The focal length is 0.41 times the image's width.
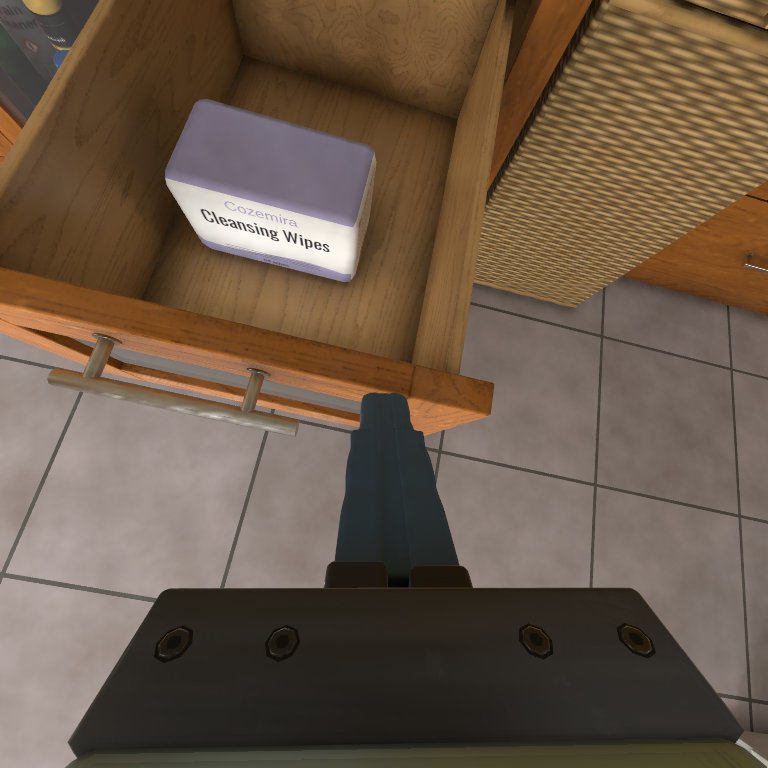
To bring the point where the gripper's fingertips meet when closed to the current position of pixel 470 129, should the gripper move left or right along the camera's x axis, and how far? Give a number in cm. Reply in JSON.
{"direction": "right", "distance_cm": 8.9}

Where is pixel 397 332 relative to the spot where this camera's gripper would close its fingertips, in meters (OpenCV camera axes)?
(0.016, -0.072, 0.229)

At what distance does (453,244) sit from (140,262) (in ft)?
1.038

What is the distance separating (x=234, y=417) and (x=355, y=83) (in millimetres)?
507

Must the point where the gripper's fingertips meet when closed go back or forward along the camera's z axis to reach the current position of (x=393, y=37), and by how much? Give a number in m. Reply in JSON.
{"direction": "forward", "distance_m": 0.237}

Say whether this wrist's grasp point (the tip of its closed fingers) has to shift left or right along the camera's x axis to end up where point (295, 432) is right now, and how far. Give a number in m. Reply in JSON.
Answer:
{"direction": "left", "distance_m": 0.050}

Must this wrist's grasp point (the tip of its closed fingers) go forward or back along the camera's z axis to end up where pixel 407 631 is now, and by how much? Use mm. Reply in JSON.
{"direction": "back", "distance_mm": 117}

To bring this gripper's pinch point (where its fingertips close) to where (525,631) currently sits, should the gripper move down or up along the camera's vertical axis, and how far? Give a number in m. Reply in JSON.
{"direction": "down", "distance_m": 0.025}

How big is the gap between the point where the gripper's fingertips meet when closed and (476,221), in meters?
0.176

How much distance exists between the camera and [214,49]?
1.286ft

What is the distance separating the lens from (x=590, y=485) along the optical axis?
838 mm

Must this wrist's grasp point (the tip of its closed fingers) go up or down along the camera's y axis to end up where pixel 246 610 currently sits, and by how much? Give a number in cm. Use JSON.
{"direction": "down", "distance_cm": 2.3}

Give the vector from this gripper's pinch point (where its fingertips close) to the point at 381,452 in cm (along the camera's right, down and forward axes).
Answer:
(-0.1, 1.1, -5.2)

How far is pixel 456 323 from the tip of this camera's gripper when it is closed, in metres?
0.100

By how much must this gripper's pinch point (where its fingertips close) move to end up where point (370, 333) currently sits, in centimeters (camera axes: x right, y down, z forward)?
(-1.5, -7.0, 22.4)

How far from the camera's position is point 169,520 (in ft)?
2.305

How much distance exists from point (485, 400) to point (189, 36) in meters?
0.470

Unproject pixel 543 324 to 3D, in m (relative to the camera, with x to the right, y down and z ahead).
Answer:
(0.432, -0.161, 0.922)

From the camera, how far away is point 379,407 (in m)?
0.149

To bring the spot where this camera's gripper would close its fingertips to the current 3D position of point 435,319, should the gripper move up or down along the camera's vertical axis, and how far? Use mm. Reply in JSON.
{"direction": "up", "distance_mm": 70}
